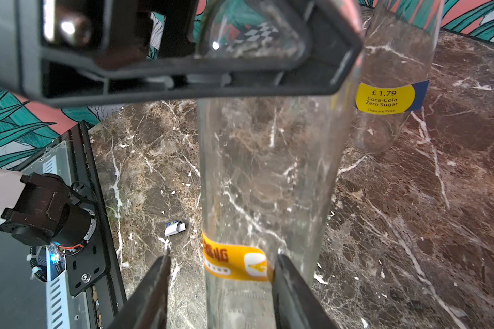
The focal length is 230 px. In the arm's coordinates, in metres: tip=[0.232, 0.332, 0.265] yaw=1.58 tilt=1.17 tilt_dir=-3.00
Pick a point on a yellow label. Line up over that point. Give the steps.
Yellow label: pixel (380, 101)
Going straight down, the gripper lands at: (279, 312)
Error right in the image ≈ 0.153 m
Error up in the image ≈ 0.175 m
Image right, in the arm's axes = (cos(yaw), sin(yaw)) = (cos(1.58), sin(1.58)) = (-0.009, 1.000)
Image up, in the arm's axes = (-sin(yaw), cos(yaw)) = (-1.000, -0.009)
Move = error right × image right + error up × image up = 0.153 × (-0.009, 1.000) + 0.175 × (-1.000, -0.009) = (-0.176, 0.151) m
Target = tip + move = (0.232, 0.332) + (-0.176, 0.151) = (0.056, 0.483) m
Length of the move = √((-0.176)² + 0.151²) = 0.232 m
Lined up before the move (within 0.02 m)? 0.232 ≥ 0.02, so no
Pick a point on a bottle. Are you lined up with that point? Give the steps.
Bottle: pixel (404, 23)
Going straight down, the gripper lands at: (279, 312)
Error right in the image ≈ 0.162 m
Error up in the image ≈ 0.187 m
Image right, in the arm's axes = (cos(yaw), sin(yaw)) = (cos(1.58), sin(1.58)) = (-0.009, 1.000)
Image up, in the arm's axes = (-sin(yaw), cos(yaw)) = (-1.000, -0.009)
Move = error right × image right + error up × image up = 0.162 × (-0.009, 1.000) + 0.187 × (-1.000, -0.009) = (-0.188, 0.160) m
Target = tip + move = (0.232, 0.332) + (-0.188, 0.160) = (0.044, 0.492) m
Length of the move = √((-0.188)² + 0.160²) = 0.247 m
Lined up (within 0.02 m)? 0.247 ≥ 0.02, so no
